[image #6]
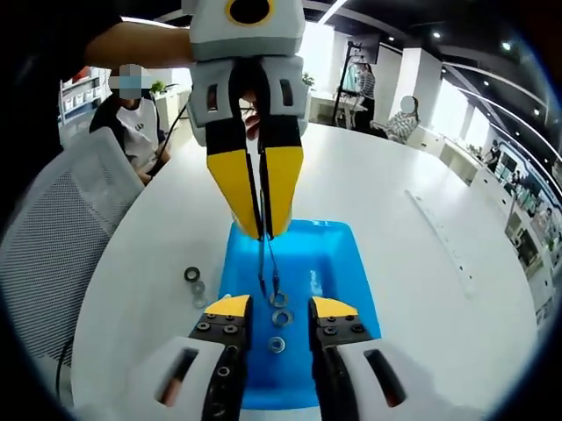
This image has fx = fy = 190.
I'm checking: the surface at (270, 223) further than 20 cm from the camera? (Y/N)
N

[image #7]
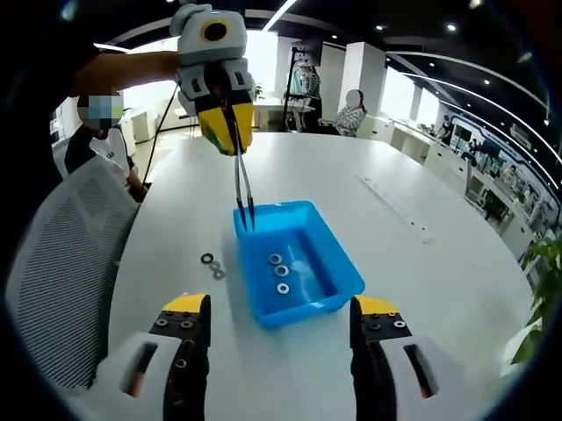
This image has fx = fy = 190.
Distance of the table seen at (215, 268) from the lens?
23.9 cm

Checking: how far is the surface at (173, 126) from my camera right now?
351.9 cm

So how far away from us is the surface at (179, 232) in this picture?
28.1 cm

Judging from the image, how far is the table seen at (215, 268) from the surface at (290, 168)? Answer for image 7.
35.4 cm

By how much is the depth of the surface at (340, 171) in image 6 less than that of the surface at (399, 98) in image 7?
318.5 cm

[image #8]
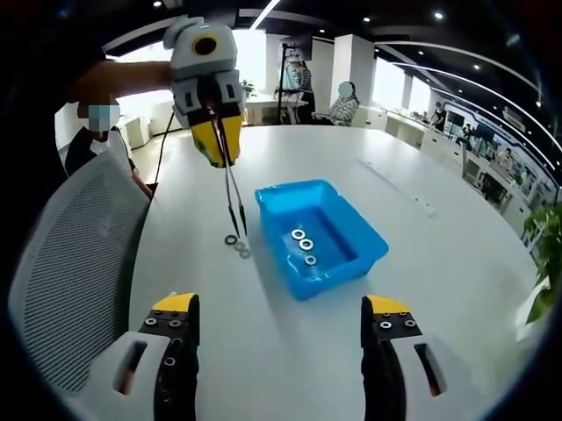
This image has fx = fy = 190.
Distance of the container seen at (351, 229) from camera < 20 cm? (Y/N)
N

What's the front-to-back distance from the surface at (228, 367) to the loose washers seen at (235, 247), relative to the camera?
12.5 cm

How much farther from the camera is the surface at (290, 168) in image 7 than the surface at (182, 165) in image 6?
15.3 cm

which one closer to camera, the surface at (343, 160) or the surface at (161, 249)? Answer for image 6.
the surface at (161, 249)

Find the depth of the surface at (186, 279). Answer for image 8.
20.4 cm

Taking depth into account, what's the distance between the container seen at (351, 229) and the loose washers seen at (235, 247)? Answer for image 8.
16.6 cm

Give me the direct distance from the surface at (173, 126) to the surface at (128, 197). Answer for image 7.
445.2 cm

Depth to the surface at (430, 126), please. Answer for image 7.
367.5 cm

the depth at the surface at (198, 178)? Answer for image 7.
43.0 cm

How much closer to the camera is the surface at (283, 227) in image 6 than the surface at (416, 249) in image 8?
16.2 cm

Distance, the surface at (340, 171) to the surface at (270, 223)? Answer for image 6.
34.8 cm

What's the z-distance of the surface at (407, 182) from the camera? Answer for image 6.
41.8 cm

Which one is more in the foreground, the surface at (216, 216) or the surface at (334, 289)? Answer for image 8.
the surface at (334, 289)

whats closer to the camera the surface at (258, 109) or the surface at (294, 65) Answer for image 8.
the surface at (294, 65)

